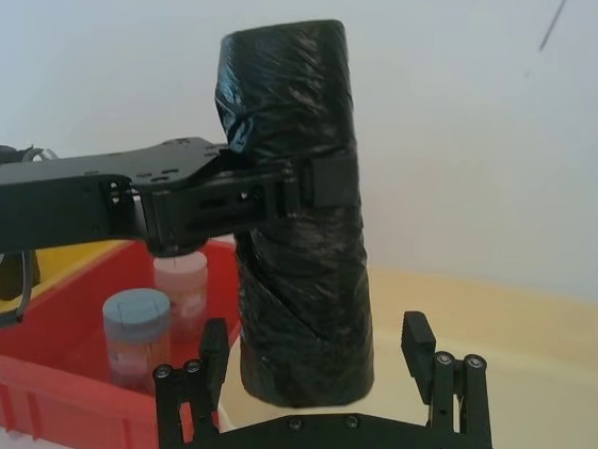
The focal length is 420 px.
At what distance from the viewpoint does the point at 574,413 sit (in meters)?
0.361

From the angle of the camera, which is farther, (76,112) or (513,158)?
(76,112)

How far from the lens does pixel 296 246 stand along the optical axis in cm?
15.9

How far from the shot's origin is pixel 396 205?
1.535ft

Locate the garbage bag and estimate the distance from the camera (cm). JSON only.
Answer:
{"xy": [295, 222], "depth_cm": 15.5}

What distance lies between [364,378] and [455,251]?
0.324 m

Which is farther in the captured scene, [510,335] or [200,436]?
[510,335]

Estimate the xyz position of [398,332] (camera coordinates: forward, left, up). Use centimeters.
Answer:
(43.9, -10.4, -11.3)

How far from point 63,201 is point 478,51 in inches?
14.73

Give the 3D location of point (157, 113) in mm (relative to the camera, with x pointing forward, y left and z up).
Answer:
(503, 170, 133)

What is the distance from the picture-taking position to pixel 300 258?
0.160 m

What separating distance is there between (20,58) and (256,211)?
0.538 metres

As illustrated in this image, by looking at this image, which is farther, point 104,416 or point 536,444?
point 536,444

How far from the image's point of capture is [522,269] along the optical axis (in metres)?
0.455

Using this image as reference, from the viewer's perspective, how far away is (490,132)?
410mm

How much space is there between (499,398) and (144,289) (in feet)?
1.054

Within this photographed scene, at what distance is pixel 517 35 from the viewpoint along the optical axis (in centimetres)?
36.6

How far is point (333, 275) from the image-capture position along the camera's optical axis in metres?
0.164
